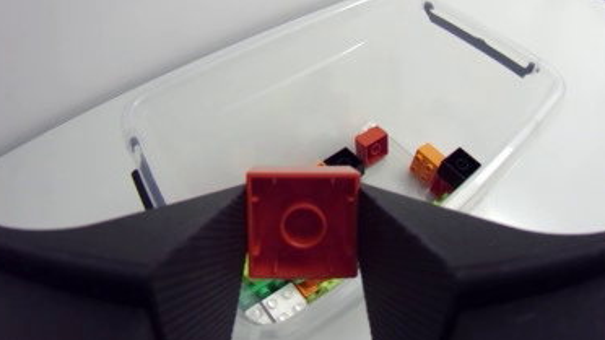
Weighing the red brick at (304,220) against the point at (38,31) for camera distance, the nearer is the red brick at (304,220).
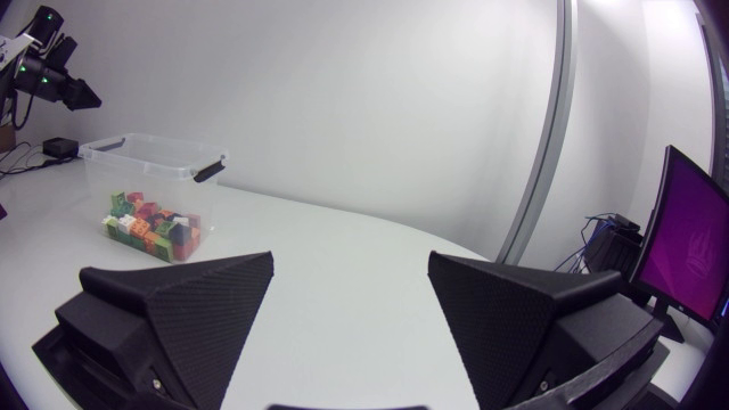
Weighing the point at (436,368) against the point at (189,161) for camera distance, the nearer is the point at (436,368).
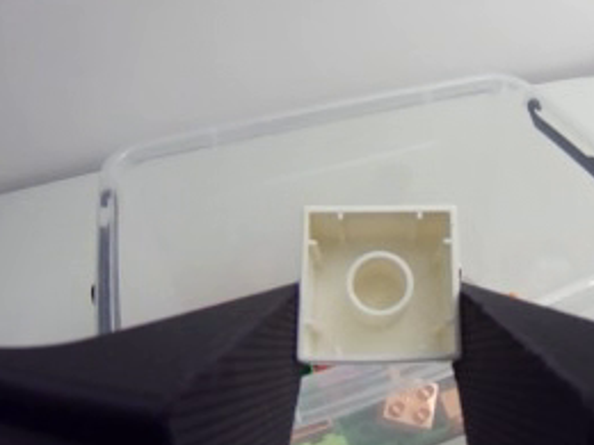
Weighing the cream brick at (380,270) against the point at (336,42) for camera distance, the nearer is the cream brick at (380,270).
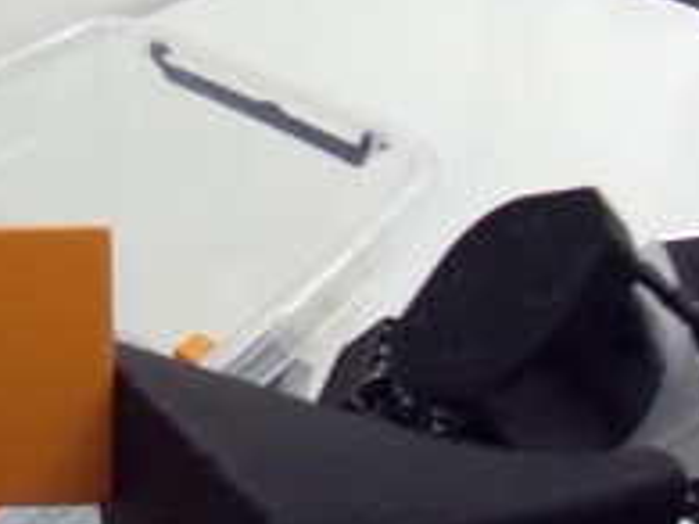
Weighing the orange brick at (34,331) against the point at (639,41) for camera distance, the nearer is the orange brick at (34,331).
